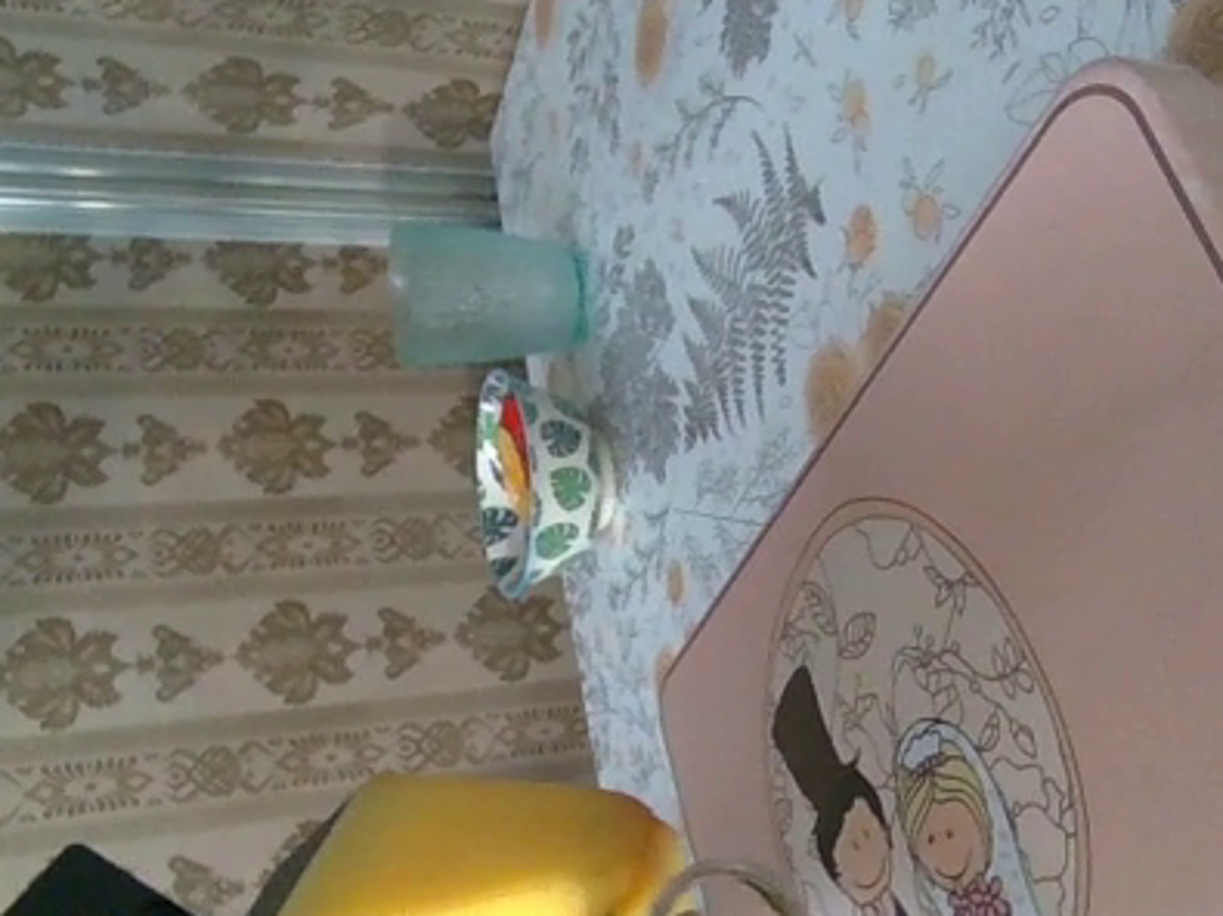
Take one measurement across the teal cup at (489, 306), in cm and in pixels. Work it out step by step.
Physical size ≈ 6.9 cm
Edge pixels: (485, 229), (492, 362)
Size in pixels = √((492 − 485)² + (362 − 229)²) = 133 px
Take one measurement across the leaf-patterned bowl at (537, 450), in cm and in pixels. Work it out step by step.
Physical size ≈ 9.3 cm
Edge pixels: (540, 391), (551, 574)
Size in pixels = √((551 − 540)² + (574 − 391)²) = 183 px
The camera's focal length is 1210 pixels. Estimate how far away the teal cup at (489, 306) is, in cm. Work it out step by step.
Depth = focal length × physical size ÷ size in pixels = 1210 × 6.9 ÷ 133 = 62.8 cm
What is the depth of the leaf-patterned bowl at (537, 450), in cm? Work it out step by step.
Depth = focal length × physical size ÷ size in pixels = 1210 × 9.3 ÷ 183 = 61.5 cm
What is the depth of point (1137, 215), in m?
0.17
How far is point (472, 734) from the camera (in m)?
0.79
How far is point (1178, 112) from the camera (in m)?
0.17
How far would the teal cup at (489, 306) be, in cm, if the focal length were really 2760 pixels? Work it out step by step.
Depth = focal length × physical size ÷ size in pixels = 2760 × 6.9 ÷ 133 = 143.2 cm
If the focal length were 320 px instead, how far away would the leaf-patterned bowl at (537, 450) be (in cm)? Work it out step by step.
Depth = focal length × physical size ÷ size in pixels = 320 × 9.3 ÷ 183 = 16.3 cm
